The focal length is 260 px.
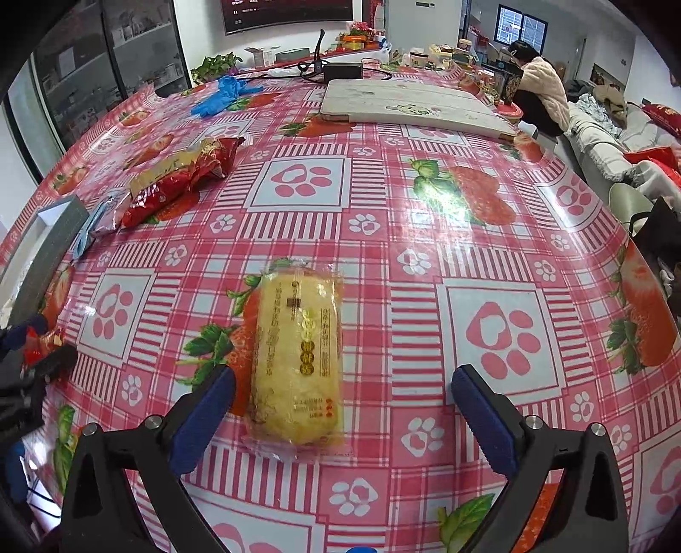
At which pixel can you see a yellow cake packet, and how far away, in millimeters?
(298,357), 105 millimeters

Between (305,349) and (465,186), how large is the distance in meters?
0.175

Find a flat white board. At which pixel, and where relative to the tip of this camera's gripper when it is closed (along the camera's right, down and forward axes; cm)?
(409,106), offset (7.9, -26.0, 12.5)

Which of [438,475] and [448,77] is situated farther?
[448,77]

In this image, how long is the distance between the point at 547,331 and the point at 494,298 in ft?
0.133

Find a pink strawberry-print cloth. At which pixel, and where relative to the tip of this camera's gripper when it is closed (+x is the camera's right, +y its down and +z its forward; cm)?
(490,238), offset (9.8, -7.2, 2.6)

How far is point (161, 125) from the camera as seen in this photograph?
323mm

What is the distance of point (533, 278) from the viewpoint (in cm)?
13.7

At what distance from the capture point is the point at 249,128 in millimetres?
255

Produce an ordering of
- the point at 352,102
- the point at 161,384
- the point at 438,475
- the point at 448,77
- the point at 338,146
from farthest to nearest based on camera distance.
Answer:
the point at 448,77, the point at 352,102, the point at 338,146, the point at 161,384, the point at 438,475

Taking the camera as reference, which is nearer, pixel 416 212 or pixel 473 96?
pixel 416 212

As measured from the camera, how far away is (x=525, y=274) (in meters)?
0.140

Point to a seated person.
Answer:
[541, 85]

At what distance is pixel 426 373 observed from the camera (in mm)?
114

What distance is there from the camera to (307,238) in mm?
157

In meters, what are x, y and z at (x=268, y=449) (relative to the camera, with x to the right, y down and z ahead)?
(-0.033, 0.070, 0.097)

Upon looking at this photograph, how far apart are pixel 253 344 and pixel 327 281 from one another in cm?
4.8

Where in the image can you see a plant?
[217,64]

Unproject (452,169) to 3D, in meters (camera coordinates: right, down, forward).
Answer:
(0.094, -0.106, 0.197)

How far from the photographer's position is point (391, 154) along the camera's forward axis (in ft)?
0.679

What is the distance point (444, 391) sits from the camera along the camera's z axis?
10.9 cm

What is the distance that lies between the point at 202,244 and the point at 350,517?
0.177 m
